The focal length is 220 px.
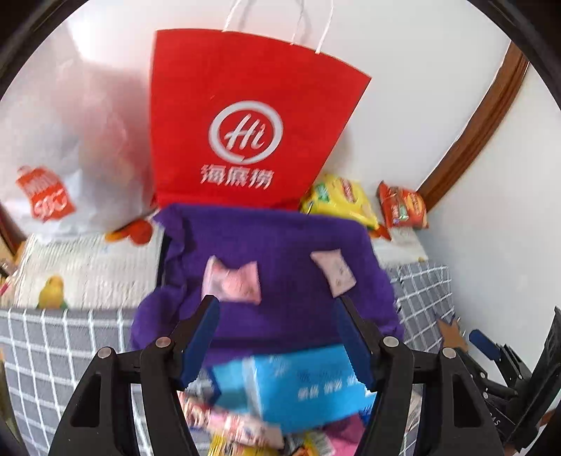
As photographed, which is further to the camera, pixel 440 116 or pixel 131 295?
pixel 440 116

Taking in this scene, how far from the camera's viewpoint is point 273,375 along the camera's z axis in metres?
0.173

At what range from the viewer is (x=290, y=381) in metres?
0.172

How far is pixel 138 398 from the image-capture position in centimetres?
15.4

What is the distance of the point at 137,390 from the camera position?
159 mm

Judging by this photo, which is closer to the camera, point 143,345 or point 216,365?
point 143,345

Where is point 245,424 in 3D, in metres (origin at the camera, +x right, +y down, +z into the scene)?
(-0.026, 0.158, 0.138)

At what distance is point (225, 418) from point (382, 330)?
0.225 meters

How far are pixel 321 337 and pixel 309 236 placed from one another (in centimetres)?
16.5

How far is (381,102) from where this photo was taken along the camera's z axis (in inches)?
12.02

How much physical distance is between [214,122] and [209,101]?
26 millimetres

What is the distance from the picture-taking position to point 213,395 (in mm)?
187

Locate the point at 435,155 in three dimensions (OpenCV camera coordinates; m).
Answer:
(0.440, -0.244, 0.441)

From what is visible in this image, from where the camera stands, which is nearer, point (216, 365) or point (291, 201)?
point (216, 365)

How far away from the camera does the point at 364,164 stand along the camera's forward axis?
0.441 metres

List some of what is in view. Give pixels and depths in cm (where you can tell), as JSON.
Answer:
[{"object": "blue box", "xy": [302, 382], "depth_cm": 17.3}, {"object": "red paper bag", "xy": [245, 123], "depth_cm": 21.1}, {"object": "purple cloth", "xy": [281, 246], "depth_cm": 33.2}, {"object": "white plastic bag", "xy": [70, 158]}]

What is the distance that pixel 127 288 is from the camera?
0.225 meters

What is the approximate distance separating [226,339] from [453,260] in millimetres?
635
